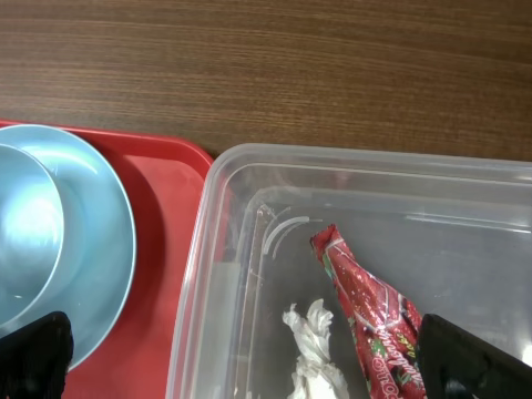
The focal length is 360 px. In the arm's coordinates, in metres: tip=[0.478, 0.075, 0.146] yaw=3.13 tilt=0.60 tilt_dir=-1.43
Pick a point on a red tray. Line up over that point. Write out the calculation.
Red tray: pixel (162, 165)
Where the gripper would land: (267, 287)
Offset right in the image: about -0.077 m
Offset up in the image: about 0.086 m
Image right, in the arm's axes = (cos(yaw), sin(yaw)) = (cos(3.13), sin(3.13)) = (-1.000, 0.012)
Image up, in the arm's axes = (-sin(yaw), cos(yaw)) = (-0.012, -1.000)
Move = offset right * image right + offset up * image up = -0.077 * (-1.000, 0.012) + 0.086 * (-0.012, -1.000) = (0.076, -0.087) m
Target = tip + move = (0.478, 0.075) + (0.076, -0.087) = (0.554, -0.012) m
Distance to move = sqrt(0.076^2 + (-0.087)^2) = 0.116 m
Lined up to begin with (within 0.02 m)? 0.116 >= 0.02, so no
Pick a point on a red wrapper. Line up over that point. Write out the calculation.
Red wrapper: pixel (384, 316)
Where the gripper would land: (267, 287)
Offset right in the image: about 0.070 m
Offset up in the image: about -0.014 m
Image right, in the arm's axes = (cos(yaw), sin(yaw)) = (cos(3.13), sin(3.13)) = (-1.000, 0.012)
Image up, in the arm's axes = (-sin(yaw), cos(yaw)) = (-0.012, -1.000)
Move = offset right * image right + offset up * image up = 0.070 * (-1.000, 0.012) + (-0.014) * (-0.012, -1.000) = (-0.070, 0.015) m
Target = tip + move = (0.478, 0.075) + (-0.070, 0.015) = (0.408, 0.090) m
Distance to move = sqrt((-0.070)^2 + 0.015^2) = 0.072 m
Lined up to begin with (within 0.02 m)? 0.072 >= 0.02, so no
